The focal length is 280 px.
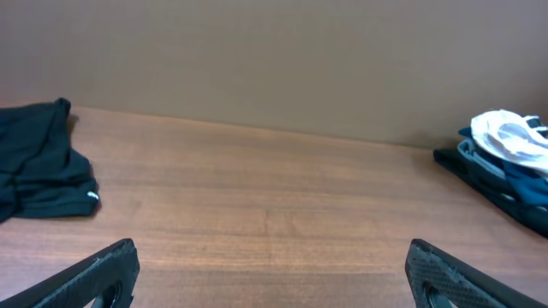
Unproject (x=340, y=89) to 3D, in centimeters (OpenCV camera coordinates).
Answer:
(14.5, -14.4, 61.0)

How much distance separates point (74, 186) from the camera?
34.4 centimetres

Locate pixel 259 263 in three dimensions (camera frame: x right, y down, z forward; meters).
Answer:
(-0.016, 0.122, 0.309)

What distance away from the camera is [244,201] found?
400 mm

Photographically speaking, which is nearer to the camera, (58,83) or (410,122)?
(58,83)

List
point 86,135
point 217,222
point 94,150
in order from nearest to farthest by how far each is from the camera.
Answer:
point 217,222, point 94,150, point 86,135

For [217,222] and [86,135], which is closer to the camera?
[217,222]

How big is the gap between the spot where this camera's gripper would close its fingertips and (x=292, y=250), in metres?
0.255

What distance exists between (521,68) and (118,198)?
85.2cm

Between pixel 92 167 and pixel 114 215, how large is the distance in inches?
4.58

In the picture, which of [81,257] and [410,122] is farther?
[410,122]

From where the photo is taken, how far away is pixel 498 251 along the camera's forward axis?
407mm

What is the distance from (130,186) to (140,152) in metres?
0.093

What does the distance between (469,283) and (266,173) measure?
415 mm

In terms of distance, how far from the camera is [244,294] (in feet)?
0.897

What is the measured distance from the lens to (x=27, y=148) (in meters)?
0.393

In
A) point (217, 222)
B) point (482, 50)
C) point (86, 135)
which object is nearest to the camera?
point (217, 222)

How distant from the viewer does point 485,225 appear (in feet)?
1.515

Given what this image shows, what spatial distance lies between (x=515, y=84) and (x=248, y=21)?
0.636 metres

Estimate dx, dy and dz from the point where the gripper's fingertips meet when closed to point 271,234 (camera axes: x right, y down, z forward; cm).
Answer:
(-0.3, 6.8, 25.6)

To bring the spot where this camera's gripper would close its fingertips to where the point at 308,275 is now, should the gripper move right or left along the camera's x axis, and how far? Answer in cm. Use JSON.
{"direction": "right", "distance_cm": 3.9}

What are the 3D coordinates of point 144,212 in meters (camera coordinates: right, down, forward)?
(-0.161, 0.072, 0.343)

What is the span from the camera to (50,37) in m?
0.497

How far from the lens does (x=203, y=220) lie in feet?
1.149

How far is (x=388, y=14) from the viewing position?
0.534 m

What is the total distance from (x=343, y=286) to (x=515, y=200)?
0.423 m

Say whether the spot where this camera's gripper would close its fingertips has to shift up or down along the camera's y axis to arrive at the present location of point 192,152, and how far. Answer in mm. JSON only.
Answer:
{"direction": "up", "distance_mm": 38}
